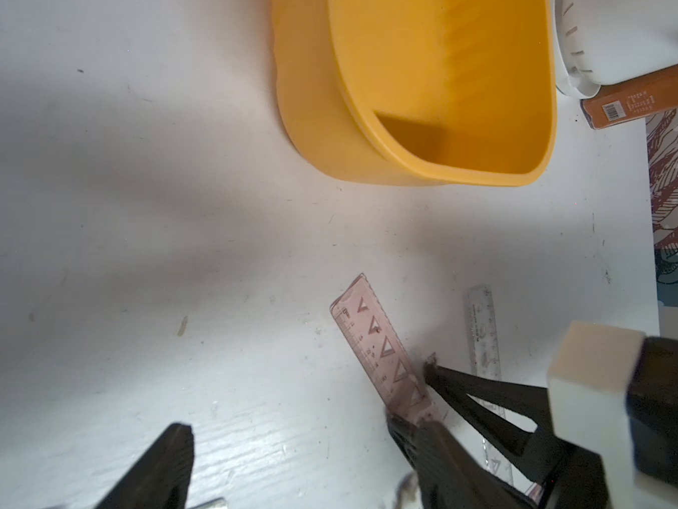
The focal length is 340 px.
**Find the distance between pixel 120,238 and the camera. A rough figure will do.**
Along the camera's viewing axis, pixel 120,238 is 5 inches out.

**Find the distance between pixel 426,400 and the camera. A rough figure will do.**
Along the camera's viewing axis, pixel 426,400 is 9 inches out.

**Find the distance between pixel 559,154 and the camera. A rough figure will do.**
Along the camera's viewing axis, pixel 559,154 is 15 inches out.

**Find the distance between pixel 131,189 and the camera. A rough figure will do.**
Along the camera's viewing axis, pixel 131,189 is 5 inches out.

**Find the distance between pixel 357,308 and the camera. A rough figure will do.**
Along the camera's viewing axis, pixel 357,308 is 8 inches out.

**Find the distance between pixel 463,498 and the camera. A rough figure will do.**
Along the camera's viewing axis, pixel 463,498 is 3 inches out.

